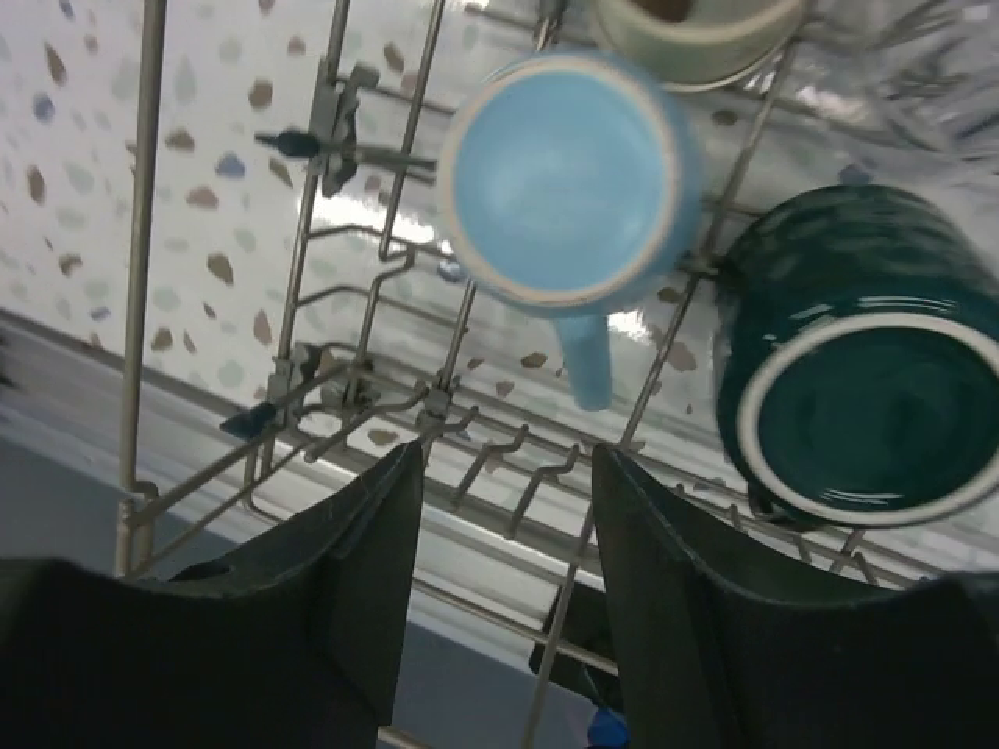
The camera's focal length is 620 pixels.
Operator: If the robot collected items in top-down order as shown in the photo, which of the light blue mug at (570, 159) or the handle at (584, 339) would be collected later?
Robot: The handle
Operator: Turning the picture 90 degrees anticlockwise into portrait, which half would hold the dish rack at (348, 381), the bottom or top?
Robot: Bottom
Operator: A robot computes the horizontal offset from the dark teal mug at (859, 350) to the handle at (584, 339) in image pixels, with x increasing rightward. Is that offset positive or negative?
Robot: Negative
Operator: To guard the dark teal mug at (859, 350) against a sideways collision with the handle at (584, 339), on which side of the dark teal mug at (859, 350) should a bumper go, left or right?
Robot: Left
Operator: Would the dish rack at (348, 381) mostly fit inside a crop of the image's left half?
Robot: Yes
